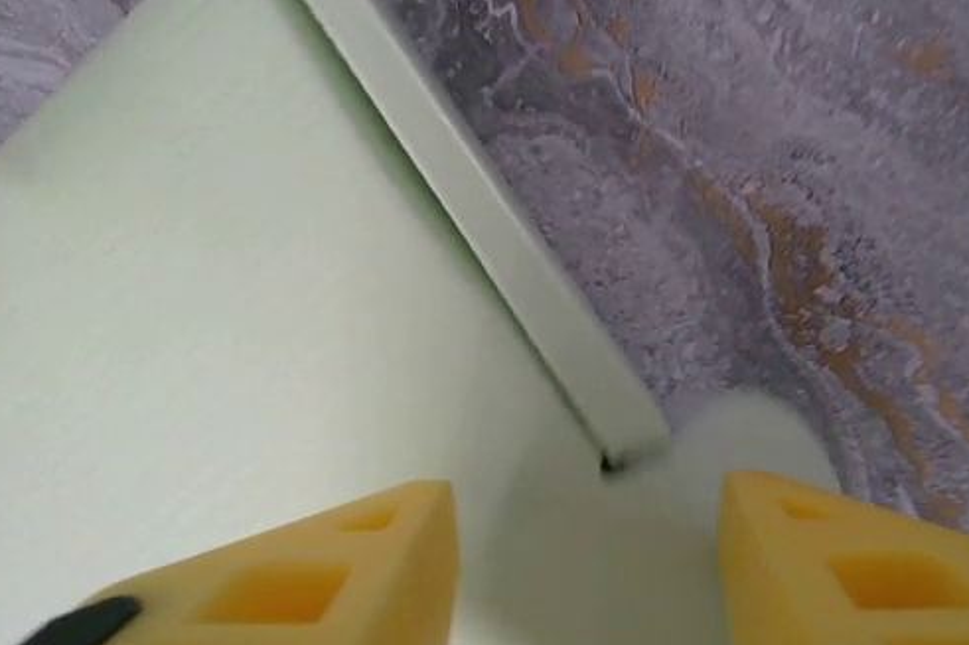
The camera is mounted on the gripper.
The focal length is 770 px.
fingertip-to-box at 182,259 displacement - 6.1 centimetres to the left, then 1.7 centimetres up, then 3.3 centimetres forward
